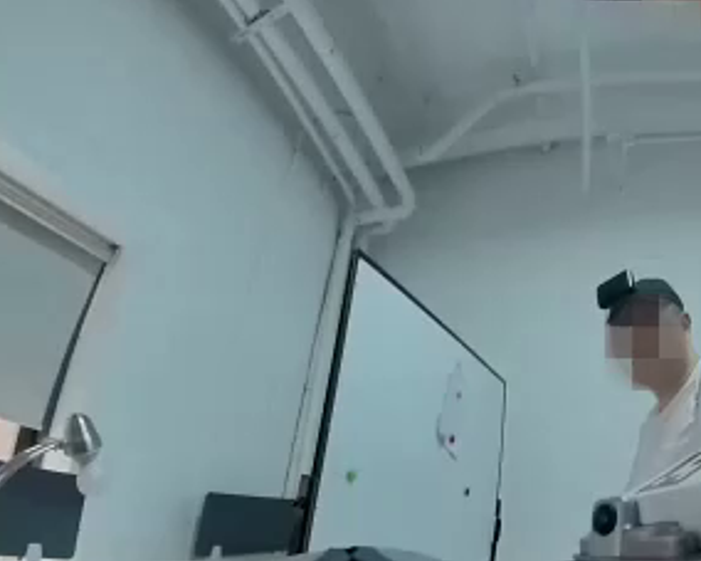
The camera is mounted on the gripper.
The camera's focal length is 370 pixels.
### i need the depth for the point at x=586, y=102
5.5 feet

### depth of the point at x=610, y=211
6.6 feet

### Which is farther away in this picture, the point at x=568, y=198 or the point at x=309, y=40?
the point at x=568, y=198

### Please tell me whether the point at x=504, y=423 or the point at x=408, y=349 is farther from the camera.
the point at x=504, y=423

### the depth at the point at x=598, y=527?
0.5 feet

